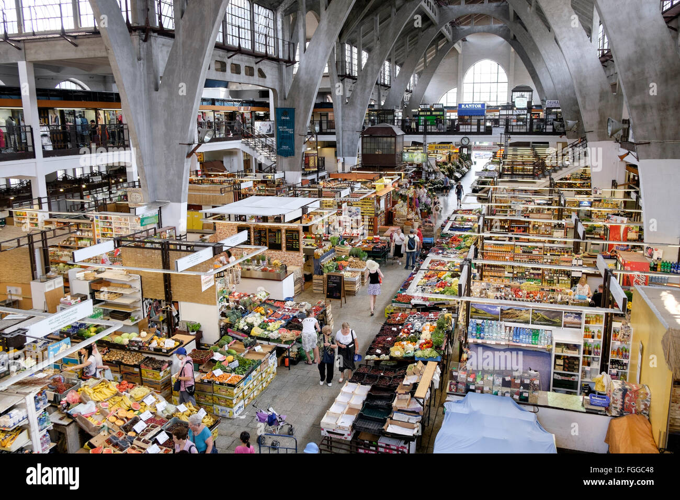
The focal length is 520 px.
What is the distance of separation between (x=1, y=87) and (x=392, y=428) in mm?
19610

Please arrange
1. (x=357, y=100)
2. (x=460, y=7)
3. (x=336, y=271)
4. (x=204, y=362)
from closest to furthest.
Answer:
(x=204, y=362), (x=336, y=271), (x=357, y=100), (x=460, y=7)

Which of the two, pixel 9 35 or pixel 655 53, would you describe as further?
pixel 9 35

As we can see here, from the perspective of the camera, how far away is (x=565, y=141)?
3014 centimetres

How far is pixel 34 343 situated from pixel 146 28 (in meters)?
9.76

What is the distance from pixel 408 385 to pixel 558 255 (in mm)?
6747

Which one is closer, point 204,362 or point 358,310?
point 204,362

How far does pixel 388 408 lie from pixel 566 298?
396 centimetres

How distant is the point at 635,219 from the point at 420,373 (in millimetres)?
11295

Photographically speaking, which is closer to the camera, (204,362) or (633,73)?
(204,362)

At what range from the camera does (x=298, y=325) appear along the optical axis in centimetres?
1016

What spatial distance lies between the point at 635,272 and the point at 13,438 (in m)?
8.06

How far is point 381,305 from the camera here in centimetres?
1247

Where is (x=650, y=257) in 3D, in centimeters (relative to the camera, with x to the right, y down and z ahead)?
(619, 15, 1039)

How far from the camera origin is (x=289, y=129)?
20.5 m

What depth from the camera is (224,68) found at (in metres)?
18.0

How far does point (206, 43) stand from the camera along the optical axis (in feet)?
41.8

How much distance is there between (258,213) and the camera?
39.6 ft

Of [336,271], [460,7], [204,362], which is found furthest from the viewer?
[460,7]

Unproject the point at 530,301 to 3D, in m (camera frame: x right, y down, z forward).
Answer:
(3.06, 0.83, 8.37)

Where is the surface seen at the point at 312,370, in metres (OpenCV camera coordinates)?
(-0.49, 2.14, 9.27)

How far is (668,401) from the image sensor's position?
5.00 m

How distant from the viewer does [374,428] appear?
6781 millimetres
